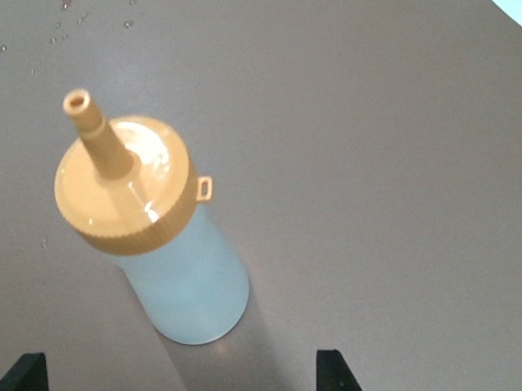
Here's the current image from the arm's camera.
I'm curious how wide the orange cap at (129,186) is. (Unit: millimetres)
55 millimetres or so.
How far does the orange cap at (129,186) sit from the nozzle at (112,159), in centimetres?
I get 1.2 centimetres.
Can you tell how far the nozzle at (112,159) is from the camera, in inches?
Roughly 6.2 inches.
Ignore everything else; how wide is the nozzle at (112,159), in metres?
0.010 metres
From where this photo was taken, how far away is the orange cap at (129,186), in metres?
It's roughly 0.164 metres from the lens.
